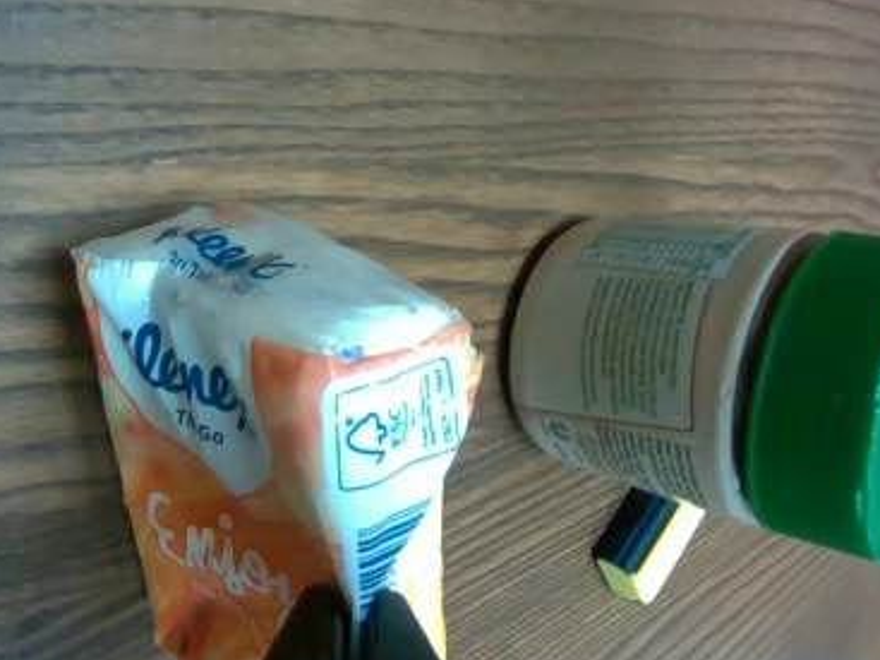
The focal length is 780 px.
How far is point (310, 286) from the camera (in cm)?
9.4
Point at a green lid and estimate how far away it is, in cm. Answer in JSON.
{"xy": [857, 409], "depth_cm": 13.7}
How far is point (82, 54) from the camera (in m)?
0.117
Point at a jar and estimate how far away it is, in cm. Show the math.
Location: (739, 368)
Endpoints: (712, 512), (759, 228)
Size in the image = √((759 - 712)² + (512 - 228)²) = 288 px
Real size ≈ 6.1 cm
Depth = focal length · real size / size in the image = 780 · 6.1 / 288 = 16.5 cm
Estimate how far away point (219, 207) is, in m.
0.127
